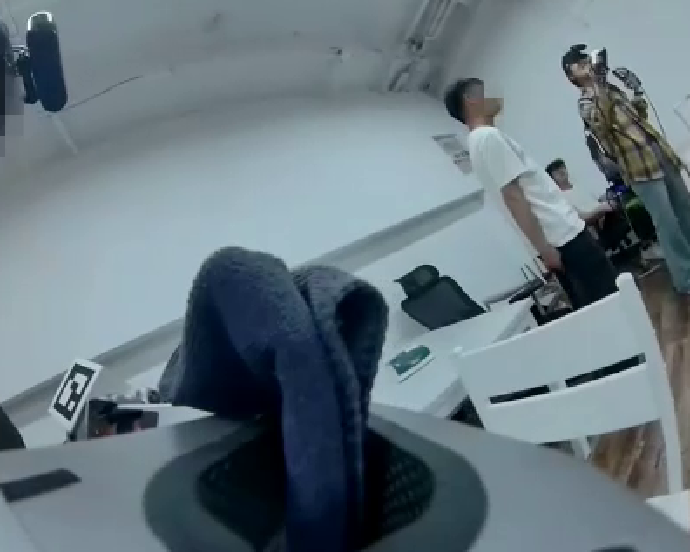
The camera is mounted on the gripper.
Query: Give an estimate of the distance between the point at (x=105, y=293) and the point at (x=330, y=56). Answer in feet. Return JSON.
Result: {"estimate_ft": 8.0}
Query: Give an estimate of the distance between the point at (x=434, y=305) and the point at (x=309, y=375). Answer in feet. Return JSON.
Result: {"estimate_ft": 5.3}
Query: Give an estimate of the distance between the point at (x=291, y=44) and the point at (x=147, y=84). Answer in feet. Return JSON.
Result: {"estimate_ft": 4.0}
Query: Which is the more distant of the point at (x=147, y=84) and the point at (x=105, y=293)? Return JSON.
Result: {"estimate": "point at (x=147, y=84)"}
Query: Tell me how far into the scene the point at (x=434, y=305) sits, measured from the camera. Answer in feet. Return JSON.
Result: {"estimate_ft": 5.2}
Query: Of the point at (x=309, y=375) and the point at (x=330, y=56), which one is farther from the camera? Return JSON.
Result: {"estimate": "point at (x=330, y=56)"}
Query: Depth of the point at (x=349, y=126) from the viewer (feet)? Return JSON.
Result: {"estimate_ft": 7.2}
